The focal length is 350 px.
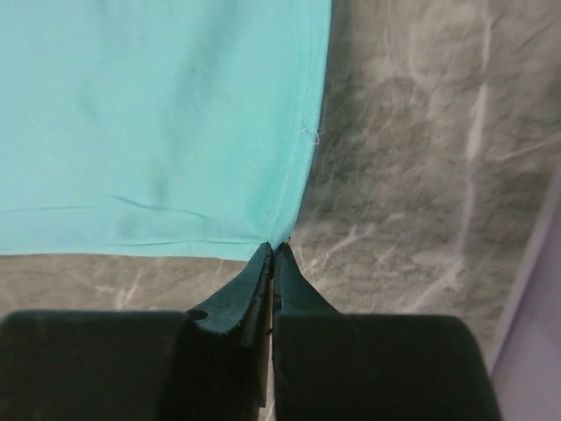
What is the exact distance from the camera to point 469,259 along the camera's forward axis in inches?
6.92

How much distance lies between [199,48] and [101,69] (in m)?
0.05

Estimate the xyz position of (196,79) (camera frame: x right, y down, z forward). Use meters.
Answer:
(-0.042, -0.060, 0.160)

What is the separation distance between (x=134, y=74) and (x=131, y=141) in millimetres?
33

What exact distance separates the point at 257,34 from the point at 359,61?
46mm

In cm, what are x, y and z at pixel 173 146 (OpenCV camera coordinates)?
(-5.8, -3.2, 17.5)

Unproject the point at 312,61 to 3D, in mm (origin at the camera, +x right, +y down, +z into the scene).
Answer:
(11, -64, 150)

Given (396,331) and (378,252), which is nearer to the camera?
(396,331)

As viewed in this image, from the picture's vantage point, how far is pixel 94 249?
21.0 centimetres

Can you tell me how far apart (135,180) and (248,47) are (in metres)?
0.09

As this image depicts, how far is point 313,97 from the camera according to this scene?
0.16 meters

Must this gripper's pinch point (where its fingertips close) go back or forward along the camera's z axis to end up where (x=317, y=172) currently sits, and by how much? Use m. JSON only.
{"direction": "forward", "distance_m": 0.021}

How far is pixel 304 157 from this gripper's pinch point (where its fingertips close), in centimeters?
4.9

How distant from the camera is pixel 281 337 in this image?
0.107 ft

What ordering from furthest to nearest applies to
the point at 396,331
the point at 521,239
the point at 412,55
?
the point at 521,239 > the point at 412,55 > the point at 396,331

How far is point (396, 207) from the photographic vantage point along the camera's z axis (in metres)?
0.17

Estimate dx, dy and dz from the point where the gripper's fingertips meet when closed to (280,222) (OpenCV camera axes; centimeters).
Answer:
(0.2, -1.1, 3.2)

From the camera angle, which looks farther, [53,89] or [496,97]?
[53,89]

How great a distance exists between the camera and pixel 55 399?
0.03 meters

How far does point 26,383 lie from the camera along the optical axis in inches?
1.19

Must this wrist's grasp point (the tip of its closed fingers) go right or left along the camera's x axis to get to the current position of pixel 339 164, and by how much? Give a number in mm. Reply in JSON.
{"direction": "right", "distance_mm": 31}

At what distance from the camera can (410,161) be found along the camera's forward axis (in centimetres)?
16.1

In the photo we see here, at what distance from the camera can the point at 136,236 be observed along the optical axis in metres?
0.20

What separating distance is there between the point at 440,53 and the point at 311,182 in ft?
0.26

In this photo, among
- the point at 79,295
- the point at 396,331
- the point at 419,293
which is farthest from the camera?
the point at 79,295

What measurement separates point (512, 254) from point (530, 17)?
0.11 metres
